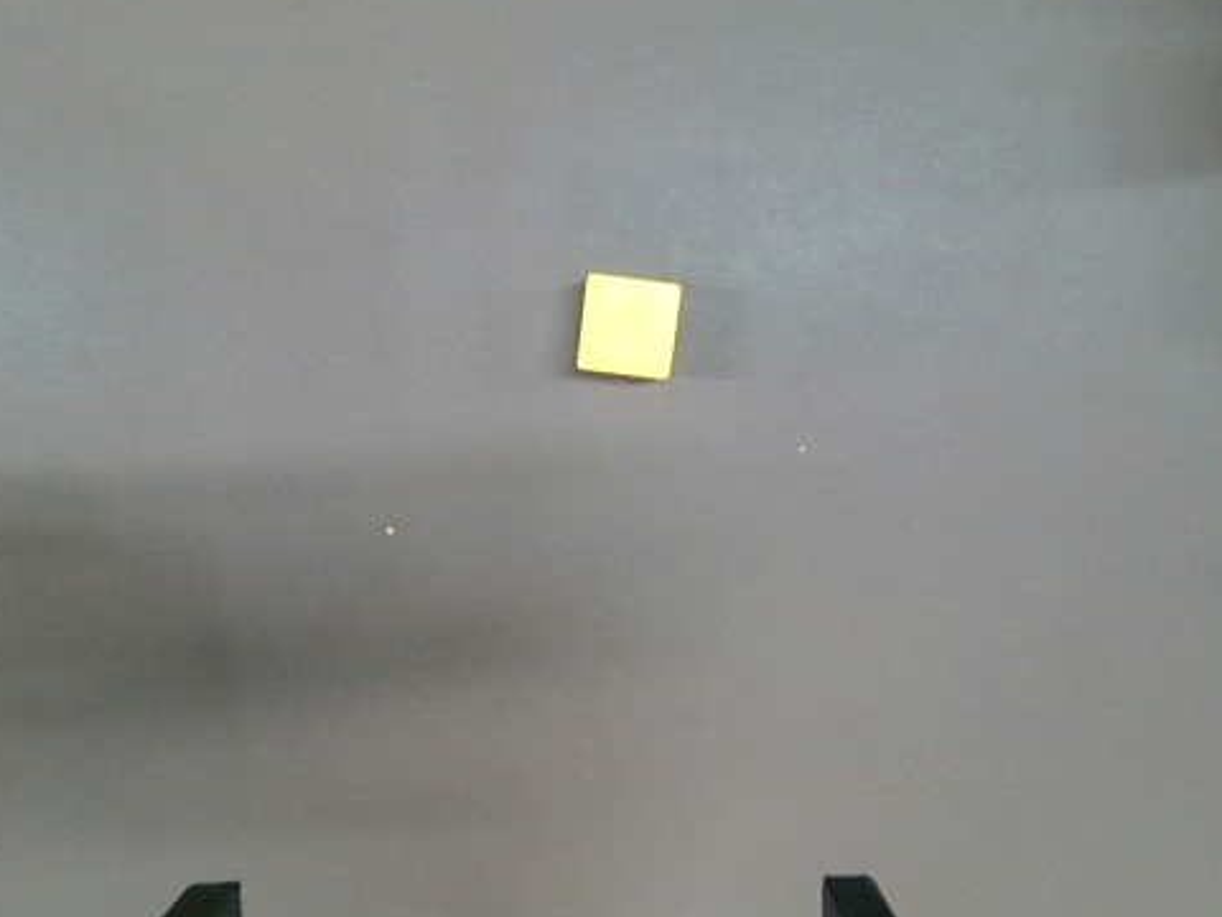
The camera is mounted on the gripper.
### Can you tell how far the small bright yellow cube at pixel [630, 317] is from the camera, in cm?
51.9 cm.

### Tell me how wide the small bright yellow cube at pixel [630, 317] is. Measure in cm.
5.0 cm.

